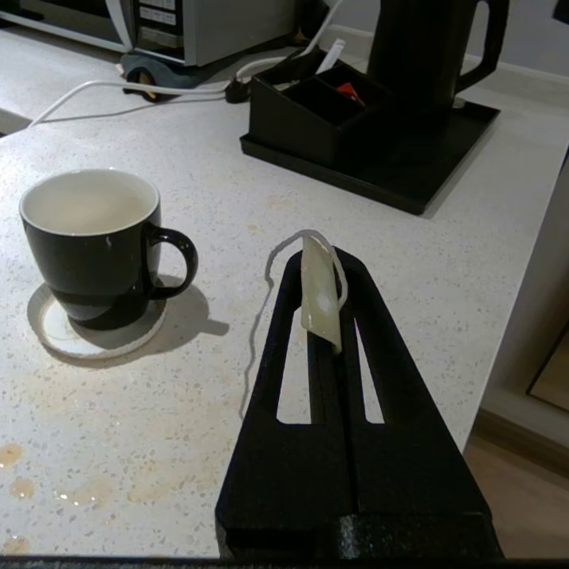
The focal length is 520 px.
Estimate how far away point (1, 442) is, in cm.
31.8
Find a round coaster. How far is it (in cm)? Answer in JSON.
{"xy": [81, 342], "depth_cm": 38.4}
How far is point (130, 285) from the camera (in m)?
0.371
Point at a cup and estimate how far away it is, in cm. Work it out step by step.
Pixel: (92, 208)
Edges: (64, 173), (146, 307)
Apparent size = √((146 - 64)² + (307 - 173)²) = 157 px
Physical size ≈ 11.6 cm
Depth = focal length × physical size / apparent size = 520 × 11.6 / 157 = 38.4 cm
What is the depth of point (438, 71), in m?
0.677
